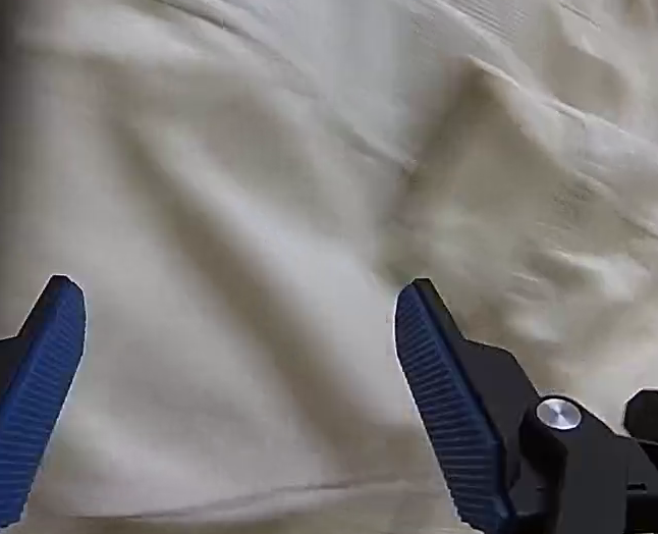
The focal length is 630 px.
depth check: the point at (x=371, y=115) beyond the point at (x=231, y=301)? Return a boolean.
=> True
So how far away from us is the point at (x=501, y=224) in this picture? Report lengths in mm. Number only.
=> 282
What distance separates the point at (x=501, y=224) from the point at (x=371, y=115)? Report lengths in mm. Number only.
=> 90
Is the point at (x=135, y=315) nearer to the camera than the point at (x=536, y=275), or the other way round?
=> point at (x=135, y=315)
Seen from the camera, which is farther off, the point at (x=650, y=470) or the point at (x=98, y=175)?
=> point at (x=98, y=175)
